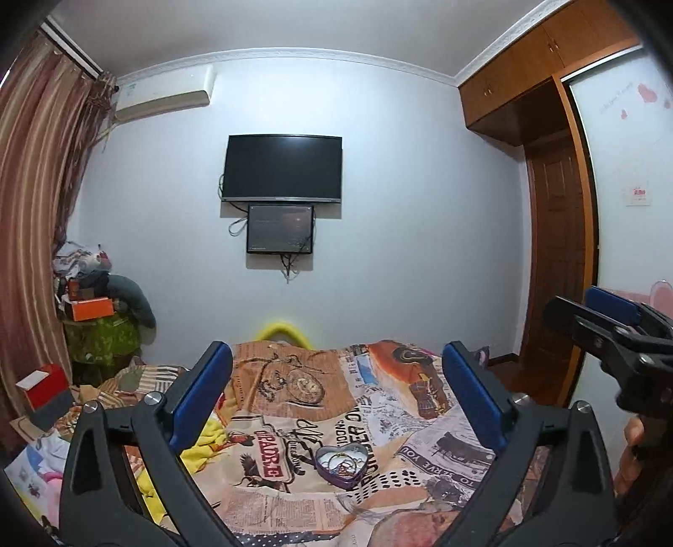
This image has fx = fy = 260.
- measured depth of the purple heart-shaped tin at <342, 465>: 0.37m
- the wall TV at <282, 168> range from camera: 1.45m
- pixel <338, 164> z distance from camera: 1.51m
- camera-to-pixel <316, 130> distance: 1.54m
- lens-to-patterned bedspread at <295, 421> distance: 0.61m
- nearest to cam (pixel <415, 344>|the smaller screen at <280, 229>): the smaller screen at <280, 229>
